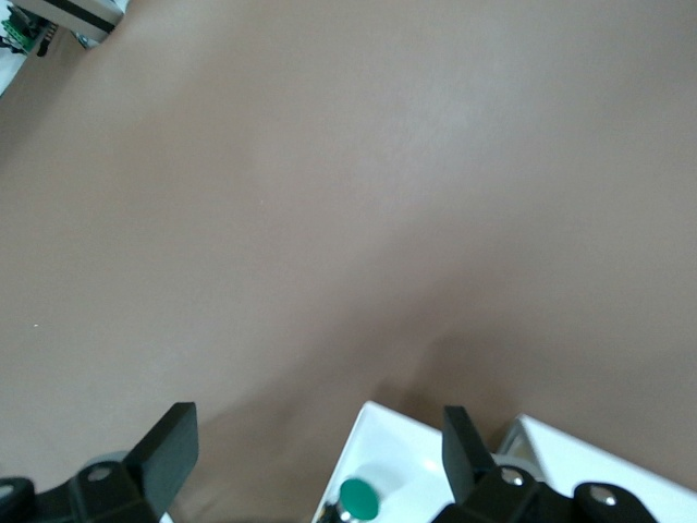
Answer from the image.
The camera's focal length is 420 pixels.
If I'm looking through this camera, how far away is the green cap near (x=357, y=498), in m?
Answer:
In this image, the depth of the green cap near (x=357, y=498) is roughly 0.362 m.
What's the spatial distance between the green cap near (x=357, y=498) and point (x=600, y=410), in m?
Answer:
The distance separating the green cap near (x=357, y=498) and point (x=600, y=410) is roughly 0.251 m.
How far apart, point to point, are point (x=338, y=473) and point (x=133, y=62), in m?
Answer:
Point (x=338, y=473) and point (x=133, y=62) are 0.453 m apart.
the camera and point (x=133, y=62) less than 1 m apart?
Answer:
Yes
